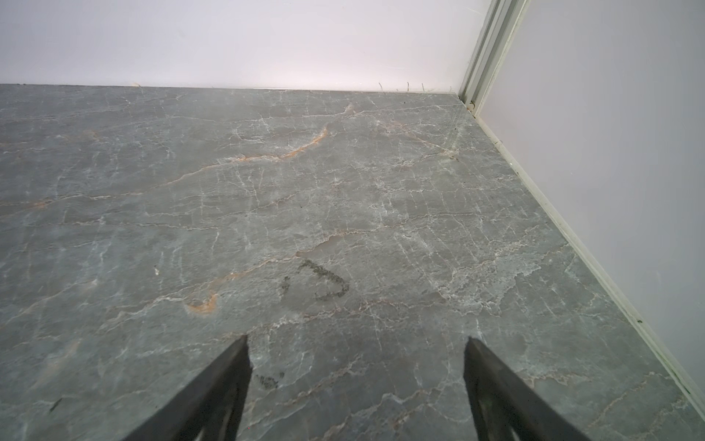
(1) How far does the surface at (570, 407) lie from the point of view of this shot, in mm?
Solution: about 149 millimeters
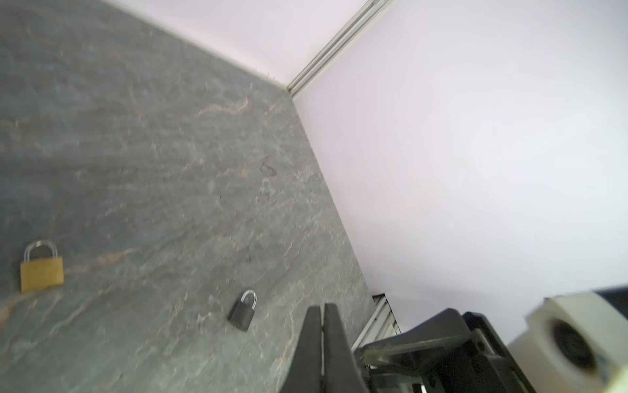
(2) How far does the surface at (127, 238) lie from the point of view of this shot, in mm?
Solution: about 266 millimeters
